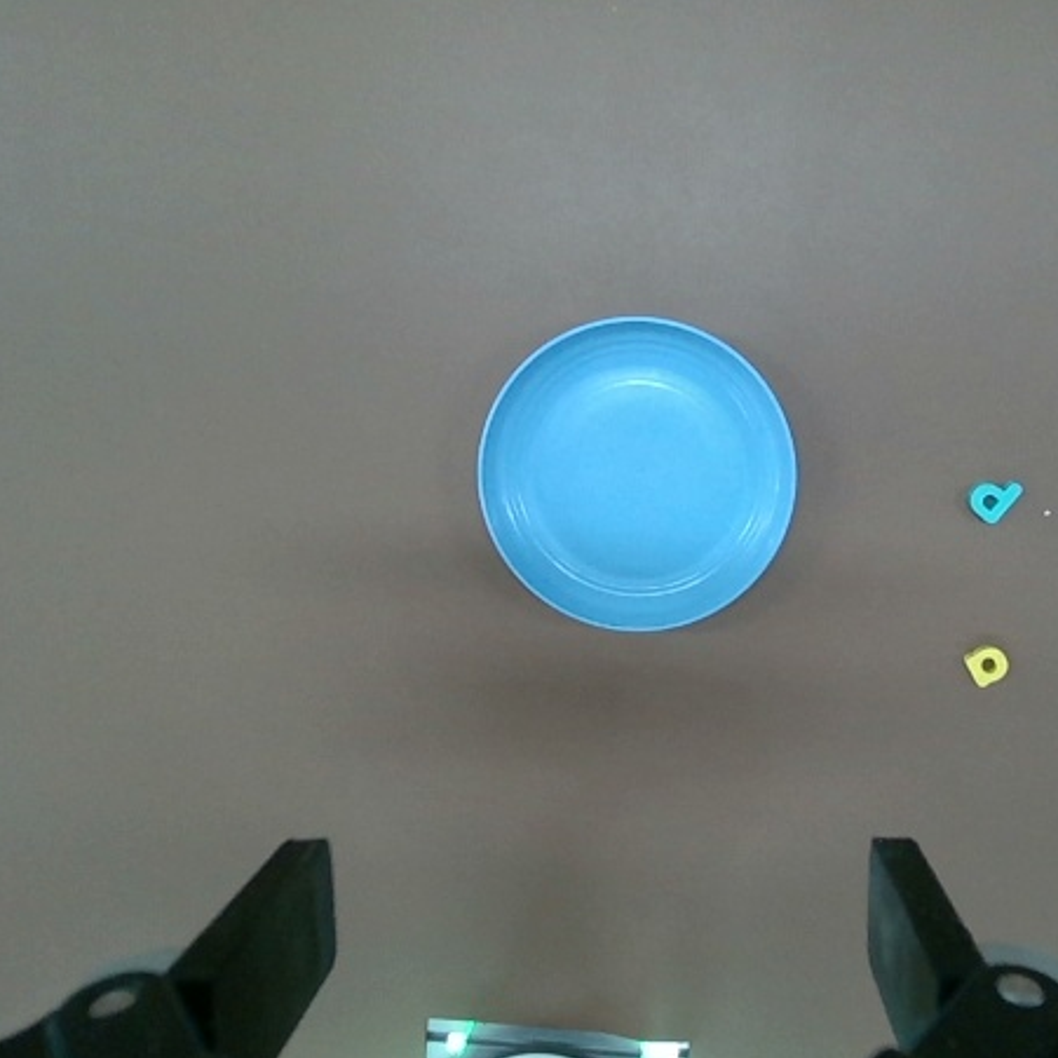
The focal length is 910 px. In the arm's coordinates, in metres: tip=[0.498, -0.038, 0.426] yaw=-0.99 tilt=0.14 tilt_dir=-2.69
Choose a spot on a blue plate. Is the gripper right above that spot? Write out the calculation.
Blue plate: at (636, 472)
Spot straight below the gripper: (657, 463)
Offset right in the image ≈ -0.013 m
Offset up in the image ≈ -0.006 m
Image right, in the arm's axes = (cos(yaw), sin(yaw)) = (cos(-0.99), sin(-0.99)) = (0.549, -0.836)
Image up, in the arm's axes = (-sin(yaw), cos(yaw)) = (0.836, 0.549)
Move = offset right · image right + offset up · image up = -0.013 · (0.549, -0.836) + (-0.006) · (0.836, 0.549) = (-0.012, 0.008) m
Target = tip + move = (0.498, -0.038) + (-0.012, 0.008) = (0.486, -0.030) m
Distance to move = √((-0.012)² + 0.008²) = 0.014 m
Lined up (within 0.02 m)? 0.014 < 0.02, so yes
